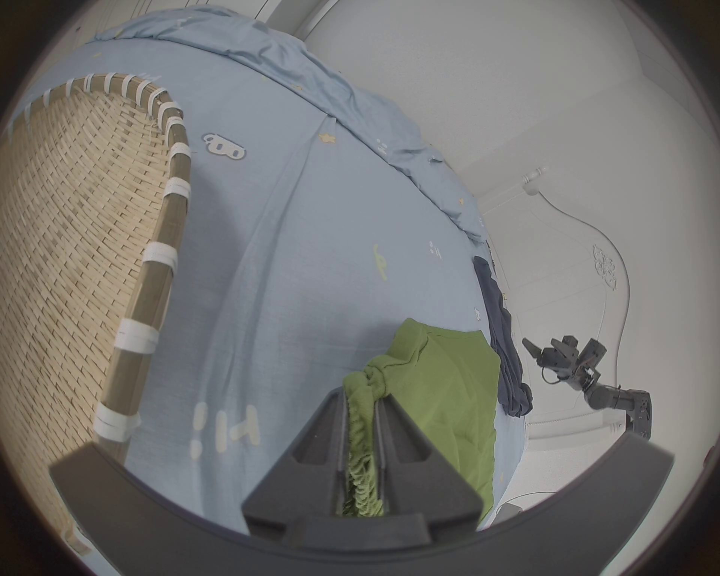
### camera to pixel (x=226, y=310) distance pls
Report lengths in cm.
around 11.3cm

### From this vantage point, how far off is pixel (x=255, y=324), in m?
around 0.125m

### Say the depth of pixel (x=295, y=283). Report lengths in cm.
around 15.9cm

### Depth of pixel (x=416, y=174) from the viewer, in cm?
around 47.1cm

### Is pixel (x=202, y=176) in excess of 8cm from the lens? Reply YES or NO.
YES

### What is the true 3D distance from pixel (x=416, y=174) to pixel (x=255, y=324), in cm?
around 53.2cm

